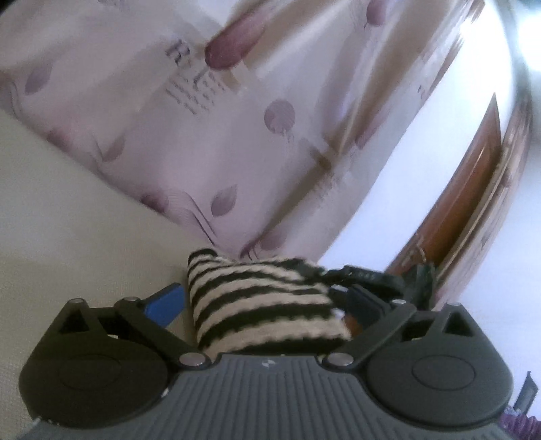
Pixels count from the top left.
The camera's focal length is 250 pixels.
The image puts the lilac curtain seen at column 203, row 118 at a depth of 43.8 cm.
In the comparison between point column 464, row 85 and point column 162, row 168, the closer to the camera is point column 162, row 168.
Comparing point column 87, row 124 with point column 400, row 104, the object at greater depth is point column 400, row 104.
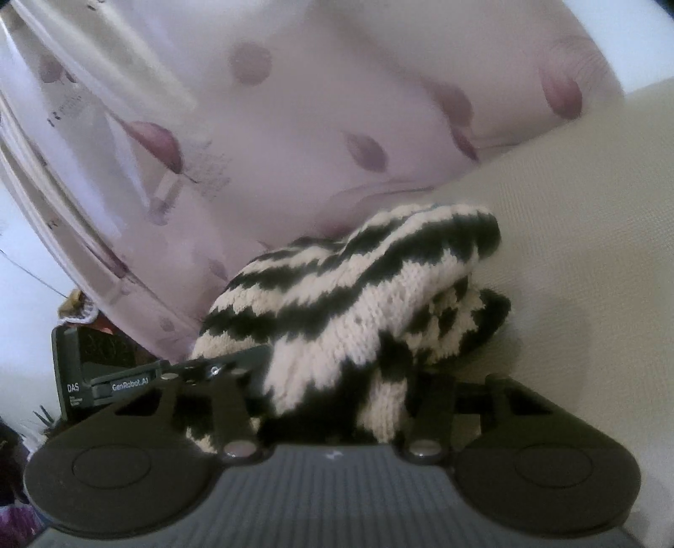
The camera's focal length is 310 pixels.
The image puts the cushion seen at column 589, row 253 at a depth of 15.4 cm.
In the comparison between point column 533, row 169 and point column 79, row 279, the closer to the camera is point column 533, row 169.
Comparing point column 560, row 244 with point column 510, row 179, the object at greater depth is point column 510, row 179.
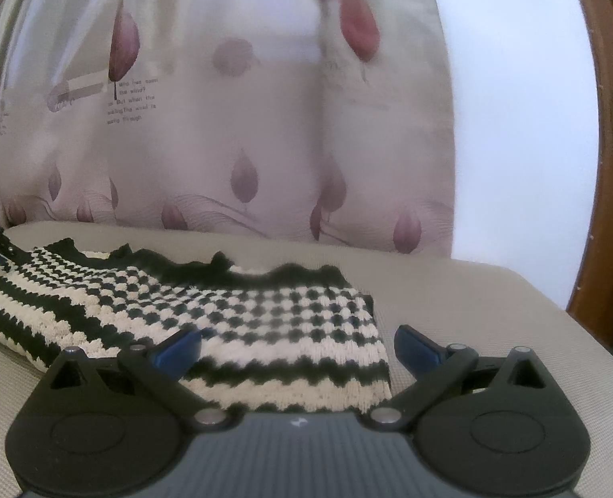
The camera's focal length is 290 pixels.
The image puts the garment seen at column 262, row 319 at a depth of 22.2 cm.
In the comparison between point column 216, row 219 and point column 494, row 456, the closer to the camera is point column 494, row 456.
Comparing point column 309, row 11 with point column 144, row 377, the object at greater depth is point column 309, row 11.
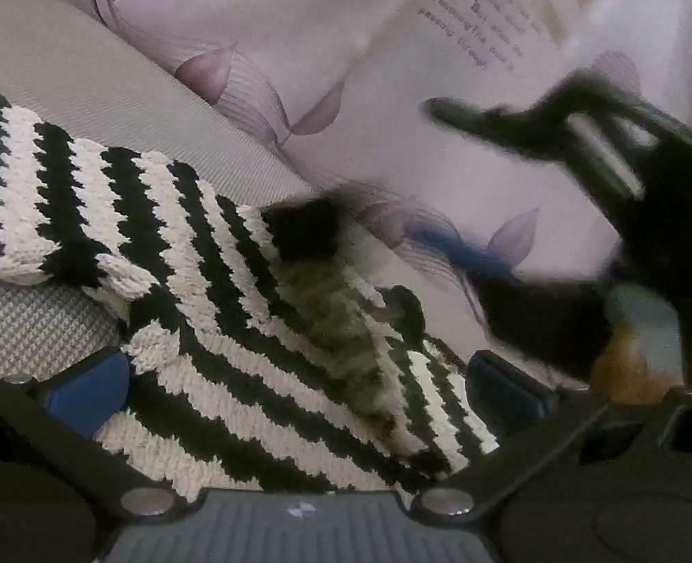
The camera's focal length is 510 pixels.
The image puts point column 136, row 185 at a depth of 25.3 cm.
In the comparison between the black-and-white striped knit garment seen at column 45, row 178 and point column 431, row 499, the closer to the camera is point column 431, row 499.
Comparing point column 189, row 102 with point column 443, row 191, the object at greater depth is point column 443, row 191.
